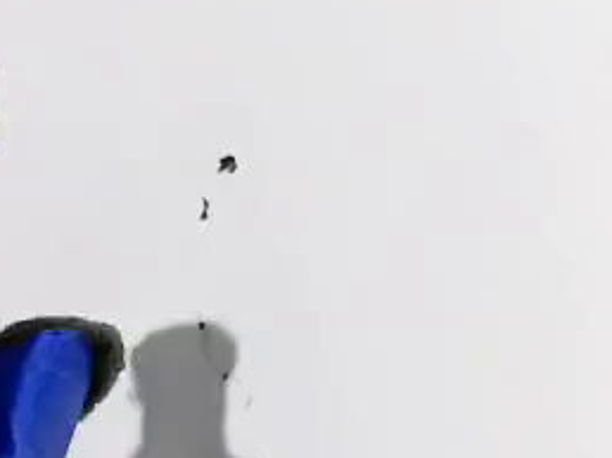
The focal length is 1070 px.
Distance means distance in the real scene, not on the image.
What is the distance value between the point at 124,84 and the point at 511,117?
0.250 ft

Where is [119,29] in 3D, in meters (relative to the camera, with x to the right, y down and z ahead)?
(-0.036, -0.039, 0.204)

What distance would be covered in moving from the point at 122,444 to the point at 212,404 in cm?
1.7

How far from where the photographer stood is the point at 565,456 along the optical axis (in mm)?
133

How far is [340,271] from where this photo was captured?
15.9cm

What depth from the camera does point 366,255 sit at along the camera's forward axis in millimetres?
158

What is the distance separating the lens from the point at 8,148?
20.8 cm

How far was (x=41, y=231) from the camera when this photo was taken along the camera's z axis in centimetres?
19.4

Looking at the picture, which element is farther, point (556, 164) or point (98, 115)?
point (98, 115)

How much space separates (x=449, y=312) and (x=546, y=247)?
15mm

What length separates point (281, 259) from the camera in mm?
165

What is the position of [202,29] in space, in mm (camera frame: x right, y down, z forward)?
(-19, -36, 193)

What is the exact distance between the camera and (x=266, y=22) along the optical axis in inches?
7.30

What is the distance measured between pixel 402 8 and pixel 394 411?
6.5 cm

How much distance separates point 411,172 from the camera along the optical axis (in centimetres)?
15.9

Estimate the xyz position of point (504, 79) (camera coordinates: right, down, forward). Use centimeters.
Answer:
(2.8, -2.1, 15.8)

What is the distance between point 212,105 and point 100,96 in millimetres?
28

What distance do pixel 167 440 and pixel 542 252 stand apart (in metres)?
0.062

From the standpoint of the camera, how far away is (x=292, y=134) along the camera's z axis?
174 mm

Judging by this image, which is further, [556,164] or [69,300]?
[69,300]
